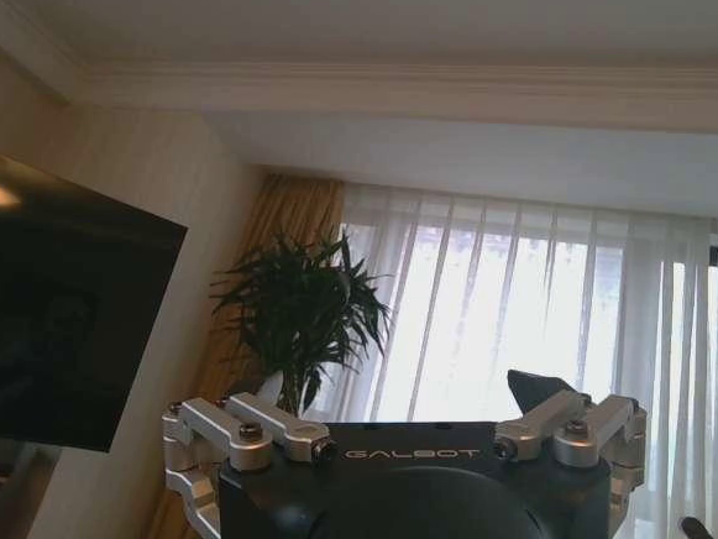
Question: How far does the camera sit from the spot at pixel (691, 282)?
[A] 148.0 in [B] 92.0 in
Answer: B

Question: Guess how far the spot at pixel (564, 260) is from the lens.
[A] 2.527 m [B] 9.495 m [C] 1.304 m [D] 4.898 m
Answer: A

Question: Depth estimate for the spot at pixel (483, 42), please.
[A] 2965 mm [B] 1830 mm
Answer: B

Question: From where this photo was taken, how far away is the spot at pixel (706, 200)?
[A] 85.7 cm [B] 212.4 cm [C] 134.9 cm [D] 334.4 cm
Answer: B

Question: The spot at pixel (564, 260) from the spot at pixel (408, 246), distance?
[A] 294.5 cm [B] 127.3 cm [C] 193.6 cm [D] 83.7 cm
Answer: D

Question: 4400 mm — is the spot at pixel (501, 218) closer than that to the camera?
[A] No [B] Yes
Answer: B

